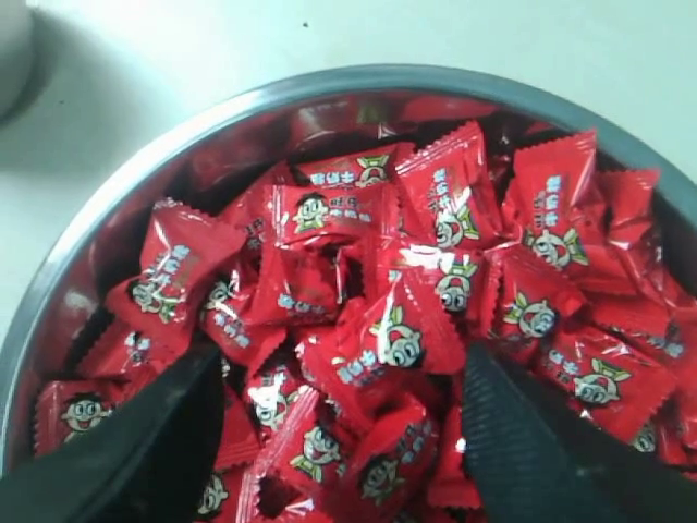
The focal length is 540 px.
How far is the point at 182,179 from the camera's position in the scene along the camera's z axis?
0.17 metres

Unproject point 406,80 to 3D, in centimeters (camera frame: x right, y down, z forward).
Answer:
(1.8, -4.7, 15.9)

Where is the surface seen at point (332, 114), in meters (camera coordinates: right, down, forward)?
(-0.005, -0.039, 0.170)

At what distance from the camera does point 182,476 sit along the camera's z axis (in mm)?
94

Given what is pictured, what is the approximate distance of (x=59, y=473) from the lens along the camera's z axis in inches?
2.68

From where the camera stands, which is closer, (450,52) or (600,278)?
(600,278)

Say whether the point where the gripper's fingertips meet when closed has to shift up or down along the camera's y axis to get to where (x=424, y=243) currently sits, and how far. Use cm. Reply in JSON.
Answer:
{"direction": "up", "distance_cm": 3.0}

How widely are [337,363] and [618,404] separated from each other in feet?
0.27

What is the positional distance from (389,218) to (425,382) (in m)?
0.05

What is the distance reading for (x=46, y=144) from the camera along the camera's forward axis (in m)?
0.21

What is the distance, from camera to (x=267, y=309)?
159 mm

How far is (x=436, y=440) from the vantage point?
0.15m

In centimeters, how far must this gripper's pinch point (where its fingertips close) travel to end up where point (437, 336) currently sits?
3.0

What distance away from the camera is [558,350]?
0.16 meters

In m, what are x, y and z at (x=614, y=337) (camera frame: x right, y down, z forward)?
(0.077, 0.028, 0.155)

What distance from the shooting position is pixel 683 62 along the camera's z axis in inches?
7.36

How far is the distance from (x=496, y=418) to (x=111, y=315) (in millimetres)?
132

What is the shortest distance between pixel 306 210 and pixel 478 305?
0.06 m

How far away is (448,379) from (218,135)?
0.10 m

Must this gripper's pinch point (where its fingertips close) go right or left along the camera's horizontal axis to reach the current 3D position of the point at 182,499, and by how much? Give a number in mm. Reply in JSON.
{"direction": "left", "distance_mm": 28}

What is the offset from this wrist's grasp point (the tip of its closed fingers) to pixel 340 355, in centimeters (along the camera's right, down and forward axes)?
(-0.1, 0.0, 2.7)

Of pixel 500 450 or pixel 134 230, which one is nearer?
pixel 500 450

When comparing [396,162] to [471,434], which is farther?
[396,162]

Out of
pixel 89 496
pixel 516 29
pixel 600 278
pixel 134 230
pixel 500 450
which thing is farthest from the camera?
pixel 516 29

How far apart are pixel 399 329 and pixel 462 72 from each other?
78 millimetres

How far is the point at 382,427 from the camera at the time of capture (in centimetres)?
14.5

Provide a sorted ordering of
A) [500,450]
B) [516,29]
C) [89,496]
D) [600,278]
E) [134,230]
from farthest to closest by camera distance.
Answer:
[516,29] → [134,230] → [600,278] → [500,450] → [89,496]
